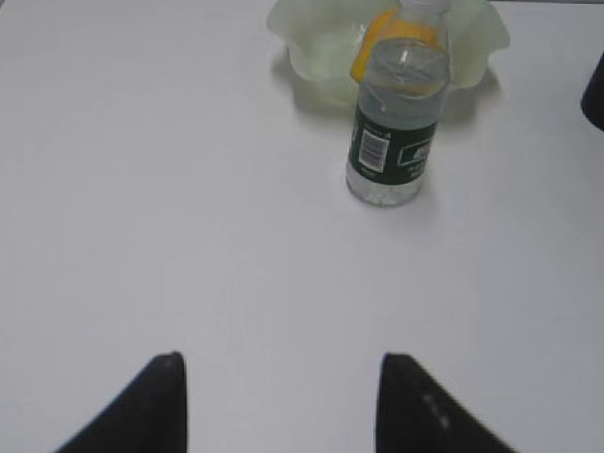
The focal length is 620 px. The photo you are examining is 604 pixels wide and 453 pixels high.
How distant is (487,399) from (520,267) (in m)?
0.111

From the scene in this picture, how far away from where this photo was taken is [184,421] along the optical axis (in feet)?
0.378

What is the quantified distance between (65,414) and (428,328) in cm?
22.9

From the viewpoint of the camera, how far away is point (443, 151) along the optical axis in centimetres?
53.0

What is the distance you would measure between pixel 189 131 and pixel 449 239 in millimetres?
233

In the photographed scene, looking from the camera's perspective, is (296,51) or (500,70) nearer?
(296,51)

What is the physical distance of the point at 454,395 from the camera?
37.9 cm

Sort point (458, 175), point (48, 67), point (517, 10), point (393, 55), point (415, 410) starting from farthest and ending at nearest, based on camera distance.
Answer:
point (517, 10) > point (48, 67) > point (458, 175) > point (393, 55) > point (415, 410)

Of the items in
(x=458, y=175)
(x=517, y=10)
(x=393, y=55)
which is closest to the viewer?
(x=393, y=55)

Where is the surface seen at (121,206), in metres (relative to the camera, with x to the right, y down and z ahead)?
(-0.137, -0.015, 0.466)

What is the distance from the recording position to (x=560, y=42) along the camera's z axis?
0.650m

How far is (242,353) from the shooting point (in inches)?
15.29

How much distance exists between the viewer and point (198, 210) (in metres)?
0.469

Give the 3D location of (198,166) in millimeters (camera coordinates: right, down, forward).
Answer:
(-84, -48, 501)

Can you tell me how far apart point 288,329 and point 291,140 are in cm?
18.9

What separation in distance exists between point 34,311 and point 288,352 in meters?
0.167

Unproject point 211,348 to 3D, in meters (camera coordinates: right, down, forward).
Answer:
(-0.057, 0.077, 0.389)

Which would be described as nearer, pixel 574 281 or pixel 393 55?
pixel 393 55

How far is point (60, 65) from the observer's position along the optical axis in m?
0.582

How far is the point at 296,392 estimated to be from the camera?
0.373m

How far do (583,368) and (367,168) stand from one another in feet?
0.627

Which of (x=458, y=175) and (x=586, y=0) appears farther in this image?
(x=586, y=0)

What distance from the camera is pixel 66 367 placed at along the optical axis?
37.4cm
